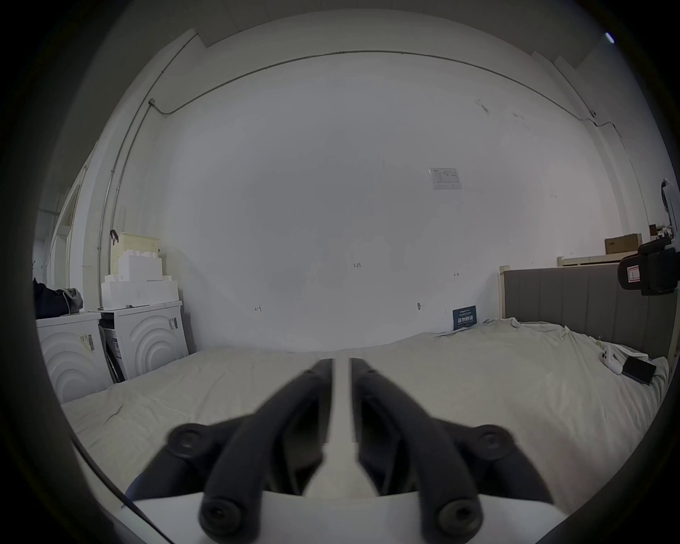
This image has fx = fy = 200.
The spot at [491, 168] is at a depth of 1.106 metres.
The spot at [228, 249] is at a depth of 1.221 metres.
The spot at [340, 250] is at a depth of 1.168 metres.
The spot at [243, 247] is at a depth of 1.212 metres.
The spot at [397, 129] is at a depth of 1.162 metres.
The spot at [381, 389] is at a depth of 0.076 metres.
